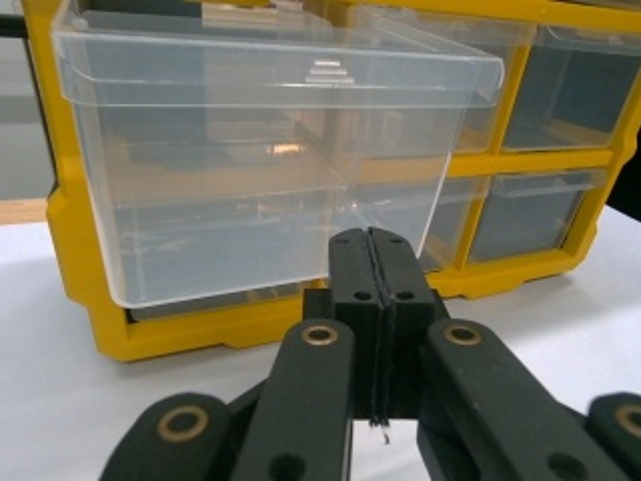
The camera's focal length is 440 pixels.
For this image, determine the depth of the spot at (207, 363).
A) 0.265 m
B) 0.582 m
A
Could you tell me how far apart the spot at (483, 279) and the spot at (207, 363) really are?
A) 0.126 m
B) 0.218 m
B
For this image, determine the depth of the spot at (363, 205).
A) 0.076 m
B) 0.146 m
B
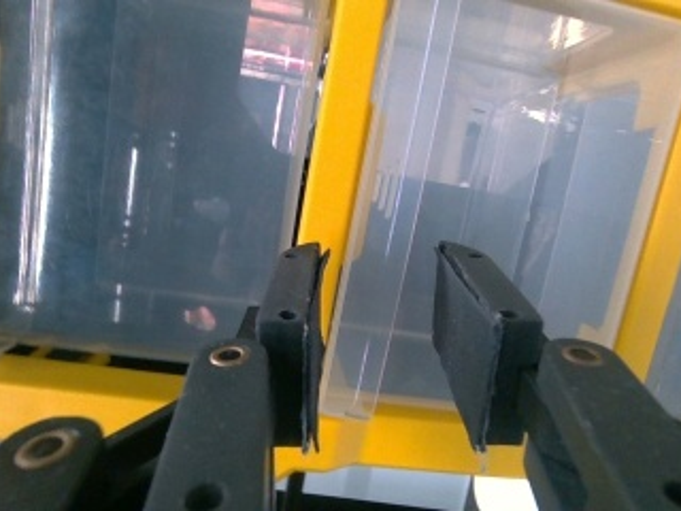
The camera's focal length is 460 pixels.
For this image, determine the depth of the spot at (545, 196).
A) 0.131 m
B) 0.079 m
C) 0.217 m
A
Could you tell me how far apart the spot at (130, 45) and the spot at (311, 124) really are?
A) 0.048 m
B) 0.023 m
A
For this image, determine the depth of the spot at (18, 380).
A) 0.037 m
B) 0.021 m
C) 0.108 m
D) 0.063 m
C
